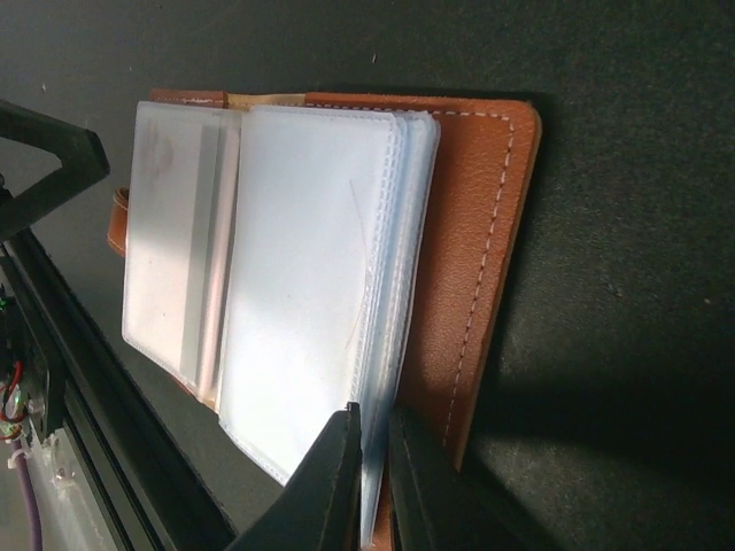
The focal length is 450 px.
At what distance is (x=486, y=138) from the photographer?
79 mm

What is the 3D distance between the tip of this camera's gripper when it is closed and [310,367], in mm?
21

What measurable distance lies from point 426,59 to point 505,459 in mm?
81

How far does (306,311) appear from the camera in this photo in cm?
10.4

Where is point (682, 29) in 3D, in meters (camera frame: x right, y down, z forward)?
(0.045, -0.035, 0.063)

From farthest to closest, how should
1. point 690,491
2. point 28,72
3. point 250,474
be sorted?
point 28,72, point 250,474, point 690,491

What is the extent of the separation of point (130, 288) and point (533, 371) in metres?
0.15

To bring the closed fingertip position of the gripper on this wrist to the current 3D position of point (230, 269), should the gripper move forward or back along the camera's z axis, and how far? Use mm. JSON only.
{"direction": "forward", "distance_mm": 35}

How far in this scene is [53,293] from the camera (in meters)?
0.31

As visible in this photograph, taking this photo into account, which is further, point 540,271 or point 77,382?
point 77,382

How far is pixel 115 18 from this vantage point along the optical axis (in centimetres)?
20.9

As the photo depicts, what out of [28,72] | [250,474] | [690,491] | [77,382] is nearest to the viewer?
[690,491]

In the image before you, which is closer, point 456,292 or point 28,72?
point 456,292

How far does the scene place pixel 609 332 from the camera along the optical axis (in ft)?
0.23

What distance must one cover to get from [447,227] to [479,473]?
4.9 cm

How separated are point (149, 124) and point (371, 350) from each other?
123mm

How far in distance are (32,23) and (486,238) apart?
0.39 m

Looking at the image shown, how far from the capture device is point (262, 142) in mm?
110

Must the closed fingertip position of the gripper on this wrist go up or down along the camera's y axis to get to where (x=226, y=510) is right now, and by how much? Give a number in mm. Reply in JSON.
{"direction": "down", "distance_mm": 50}

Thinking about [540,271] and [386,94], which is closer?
[540,271]

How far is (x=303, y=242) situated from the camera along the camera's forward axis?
102mm

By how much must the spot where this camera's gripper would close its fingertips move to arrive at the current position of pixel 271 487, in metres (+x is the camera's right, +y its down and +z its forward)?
(-0.031, 0.032, 0.043)

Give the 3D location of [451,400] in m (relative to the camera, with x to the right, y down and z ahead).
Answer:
(0.017, 0.024, 0.086)

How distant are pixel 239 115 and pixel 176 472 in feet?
0.53

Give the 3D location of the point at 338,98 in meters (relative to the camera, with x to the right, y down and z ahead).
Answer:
(-0.006, -0.042, 0.106)

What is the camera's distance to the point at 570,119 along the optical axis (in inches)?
2.89

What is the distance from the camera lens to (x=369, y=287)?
0.296ft
